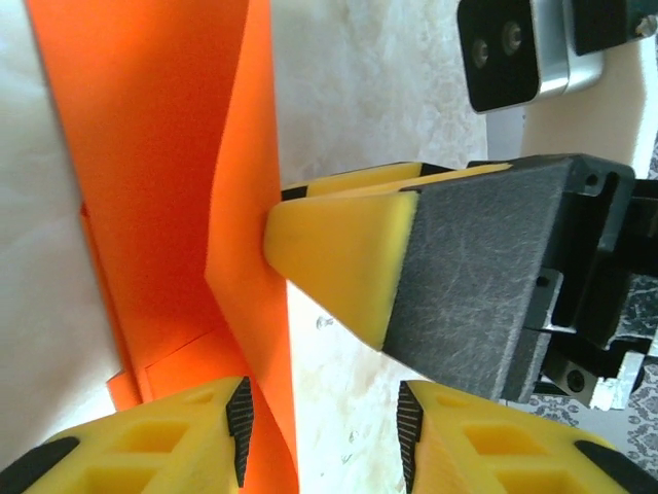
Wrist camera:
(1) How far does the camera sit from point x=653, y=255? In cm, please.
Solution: The camera is 9.3 cm from point x=653, y=255.
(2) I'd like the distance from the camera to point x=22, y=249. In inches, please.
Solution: I'd say 3.3 in.
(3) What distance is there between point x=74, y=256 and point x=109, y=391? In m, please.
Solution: Roughly 0.035 m.
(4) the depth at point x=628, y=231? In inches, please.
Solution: Maybe 3.9 in.
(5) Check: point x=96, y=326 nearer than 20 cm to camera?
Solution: Yes
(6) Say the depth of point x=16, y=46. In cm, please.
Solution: It's roughly 8.4 cm from the lens.
